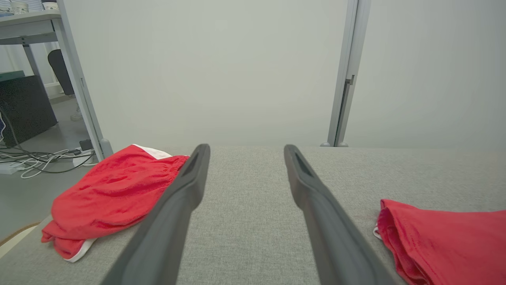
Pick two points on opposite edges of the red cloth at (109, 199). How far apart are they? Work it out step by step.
Real size ≈ 23.2 cm
Edge pixels: (54, 245), (166, 153)
Apparent size = √((166 − 54)² + (245 − 153)²) = 145 px
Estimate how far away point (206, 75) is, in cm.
69.9
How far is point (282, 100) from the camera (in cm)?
71.3
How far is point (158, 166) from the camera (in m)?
0.34
